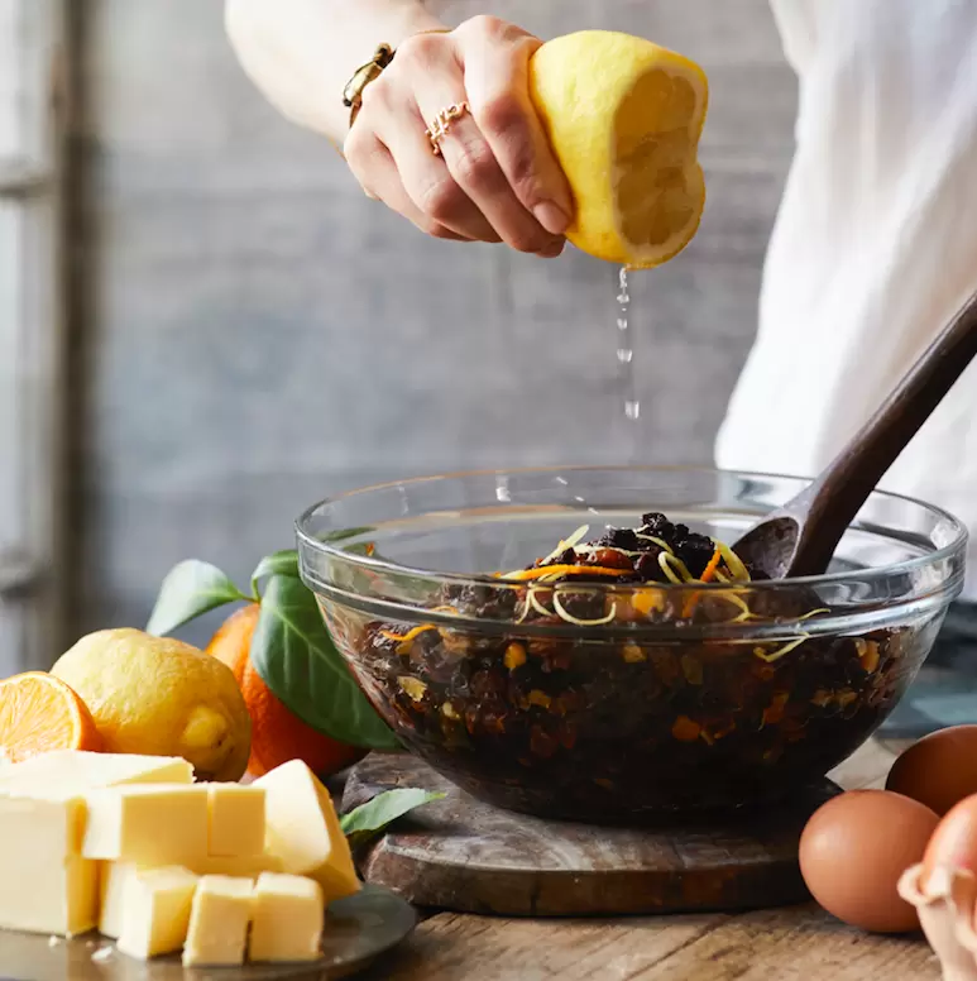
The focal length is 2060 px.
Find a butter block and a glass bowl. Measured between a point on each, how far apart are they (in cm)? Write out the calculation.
Butter block: at (306, 829), depth: about 64.3 cm
Glass bowl: at (636, 665), depth: about 67.9 cm
Gap in the image plane: about 11.6 cm
Depth gap = 67.9 - 64.3 = 3.6 cm
Straight-line distance = sqrt(gap in the image plane^2 + depth gap^2) = sqrt(11.6^2 + 3.6^2) = 12.1 cm
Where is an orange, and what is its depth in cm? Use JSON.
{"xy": [272, 709], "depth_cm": 80.3}
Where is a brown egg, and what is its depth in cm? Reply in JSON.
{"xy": [865, 856], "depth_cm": 64.5}
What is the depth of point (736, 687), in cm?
68.3
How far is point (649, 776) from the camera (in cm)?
69.9
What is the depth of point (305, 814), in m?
0.64
